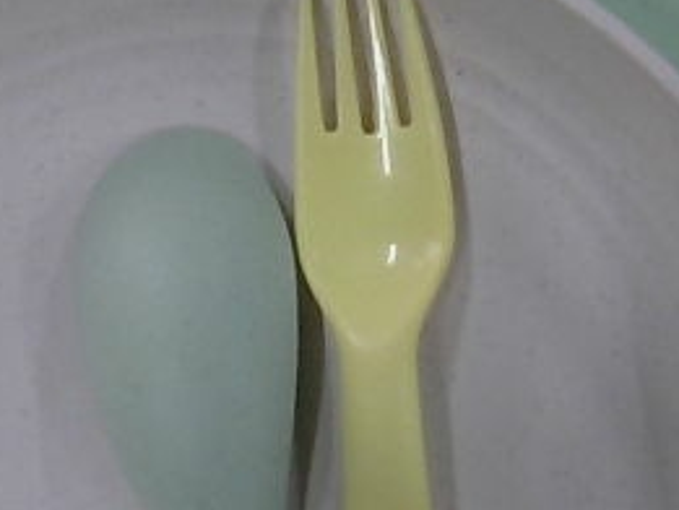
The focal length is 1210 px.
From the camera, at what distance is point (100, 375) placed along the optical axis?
19.2cm

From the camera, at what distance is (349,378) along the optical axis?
0.627 ft

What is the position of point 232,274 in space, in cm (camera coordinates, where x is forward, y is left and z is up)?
(19.1, 1.7, -0.3)

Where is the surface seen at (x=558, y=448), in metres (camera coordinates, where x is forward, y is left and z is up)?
(0.197, -0.036, -0.032)

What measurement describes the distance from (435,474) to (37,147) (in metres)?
0.086

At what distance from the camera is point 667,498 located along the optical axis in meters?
0.193

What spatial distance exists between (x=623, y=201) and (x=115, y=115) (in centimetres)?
8.5

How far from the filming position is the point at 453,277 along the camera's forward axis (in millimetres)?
199

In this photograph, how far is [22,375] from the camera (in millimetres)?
207

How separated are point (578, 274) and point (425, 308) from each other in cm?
2.6

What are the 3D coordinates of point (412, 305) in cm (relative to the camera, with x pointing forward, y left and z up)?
(19.1, -1.2, -0.8)

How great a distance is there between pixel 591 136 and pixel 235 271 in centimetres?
6.0

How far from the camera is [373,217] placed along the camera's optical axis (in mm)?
193

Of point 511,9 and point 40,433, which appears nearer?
point 511,9

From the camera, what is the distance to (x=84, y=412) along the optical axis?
8.08 inches

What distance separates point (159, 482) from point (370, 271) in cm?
4.7

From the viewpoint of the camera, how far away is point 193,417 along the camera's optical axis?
0.188 m

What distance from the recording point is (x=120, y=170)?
201mm

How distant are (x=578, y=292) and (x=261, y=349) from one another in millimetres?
53
